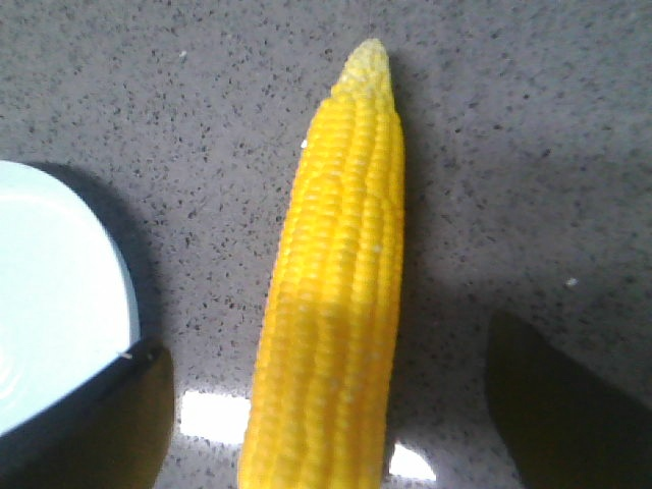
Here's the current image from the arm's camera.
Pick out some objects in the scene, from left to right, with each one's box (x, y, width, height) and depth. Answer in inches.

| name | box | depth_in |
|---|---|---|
| white plate | [0, 160, 139, 275] | 9.4 |
| yellow corn cob | [238, 39, 166, 450] | 6.3 |

